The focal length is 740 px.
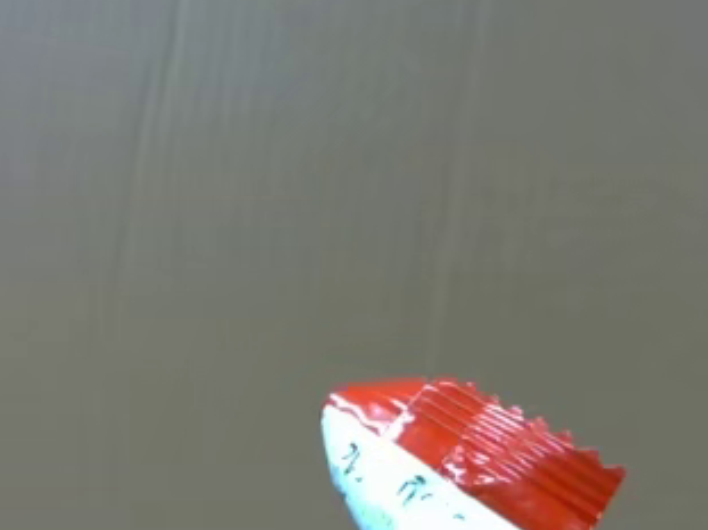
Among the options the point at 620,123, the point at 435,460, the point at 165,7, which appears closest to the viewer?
the point at 435,460

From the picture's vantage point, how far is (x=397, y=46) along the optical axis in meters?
0.230

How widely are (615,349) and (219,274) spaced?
0.125m

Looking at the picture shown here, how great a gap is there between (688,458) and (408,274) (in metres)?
0.104

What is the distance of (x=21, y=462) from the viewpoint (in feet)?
0.794

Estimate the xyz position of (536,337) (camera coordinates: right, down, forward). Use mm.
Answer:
(57, 23, 225)

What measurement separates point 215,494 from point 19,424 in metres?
0.068

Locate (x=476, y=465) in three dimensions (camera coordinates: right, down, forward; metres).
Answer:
(0.014, 0.022, 0.079)

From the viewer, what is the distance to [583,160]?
0.731 feet

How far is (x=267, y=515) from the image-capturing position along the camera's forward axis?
0.741ft

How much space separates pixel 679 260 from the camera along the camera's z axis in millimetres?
221

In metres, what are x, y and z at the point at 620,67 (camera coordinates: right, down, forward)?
(0.082, -0.061, 0.221)

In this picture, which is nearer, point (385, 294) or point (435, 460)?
point (435, 460)

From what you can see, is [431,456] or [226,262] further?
[226,262]

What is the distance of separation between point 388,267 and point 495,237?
0.112ft

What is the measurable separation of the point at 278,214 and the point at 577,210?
92 mm

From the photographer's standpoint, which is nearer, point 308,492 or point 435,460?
point 435,460

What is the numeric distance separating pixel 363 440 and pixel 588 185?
0.163 meters

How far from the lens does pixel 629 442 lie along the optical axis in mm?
222

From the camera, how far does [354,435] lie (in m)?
0.084

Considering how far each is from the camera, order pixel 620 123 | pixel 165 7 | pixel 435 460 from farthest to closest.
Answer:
pixel 165 7
pixel 620 123
pixel 435 460

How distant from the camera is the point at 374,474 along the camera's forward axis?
0.080 meters

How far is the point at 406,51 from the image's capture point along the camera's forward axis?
23.0 centimetres
